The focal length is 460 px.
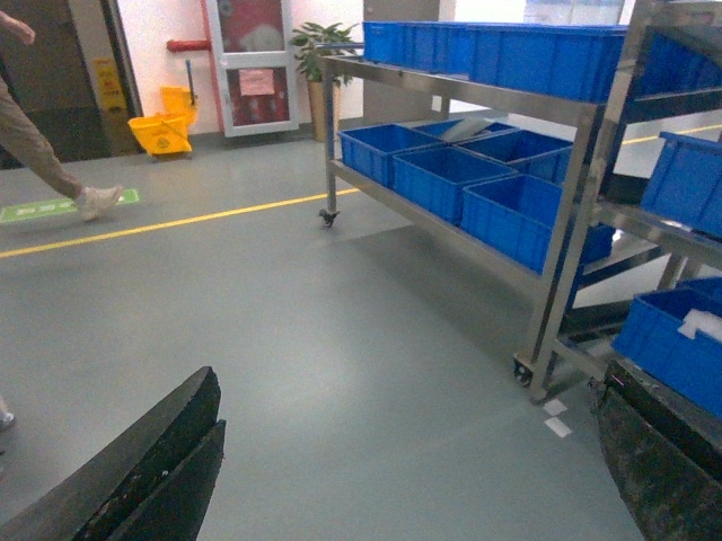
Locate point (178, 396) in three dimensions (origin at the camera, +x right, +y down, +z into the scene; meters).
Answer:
(-0.036, 0.022, 0.086)

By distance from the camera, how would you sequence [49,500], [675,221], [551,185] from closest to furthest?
[49,500]
[675,221]
[551,185]

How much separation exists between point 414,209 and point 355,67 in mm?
697

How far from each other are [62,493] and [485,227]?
155.6cm

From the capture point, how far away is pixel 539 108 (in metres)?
1.18

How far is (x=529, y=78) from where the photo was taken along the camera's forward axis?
4.060ft

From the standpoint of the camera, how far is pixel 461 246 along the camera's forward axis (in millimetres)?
1606

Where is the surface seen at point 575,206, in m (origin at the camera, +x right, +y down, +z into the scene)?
(0.531, -0.188, 1.173)

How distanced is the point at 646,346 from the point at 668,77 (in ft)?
2.39

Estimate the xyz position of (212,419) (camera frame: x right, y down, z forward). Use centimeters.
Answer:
(-3.3, 2.9, 9.4)

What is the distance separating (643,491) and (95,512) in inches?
3.76

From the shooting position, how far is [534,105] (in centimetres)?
119.7

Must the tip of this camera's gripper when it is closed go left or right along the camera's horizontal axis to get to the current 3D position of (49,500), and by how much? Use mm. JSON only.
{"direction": "left", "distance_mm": 55}

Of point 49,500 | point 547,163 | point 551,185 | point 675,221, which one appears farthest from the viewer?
point 547,163

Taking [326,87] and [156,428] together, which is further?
[326,87]

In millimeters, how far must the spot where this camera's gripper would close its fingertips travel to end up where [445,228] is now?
1610

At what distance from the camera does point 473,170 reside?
196.2cm

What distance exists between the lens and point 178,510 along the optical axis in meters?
0.08

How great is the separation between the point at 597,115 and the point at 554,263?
393 millimetres

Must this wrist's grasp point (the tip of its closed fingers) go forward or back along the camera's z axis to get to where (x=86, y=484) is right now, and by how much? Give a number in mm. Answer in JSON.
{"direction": "back", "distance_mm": 33}

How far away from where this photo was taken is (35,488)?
46.79 inches

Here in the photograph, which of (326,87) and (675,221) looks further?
(326,87)

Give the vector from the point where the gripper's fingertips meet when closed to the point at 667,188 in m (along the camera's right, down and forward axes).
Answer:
(0.645, -0.222, 0.896)

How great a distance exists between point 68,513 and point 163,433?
0.055 ft

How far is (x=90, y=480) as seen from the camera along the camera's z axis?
6.8cm

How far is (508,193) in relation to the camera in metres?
1.72

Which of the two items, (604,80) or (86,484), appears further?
(604,80)
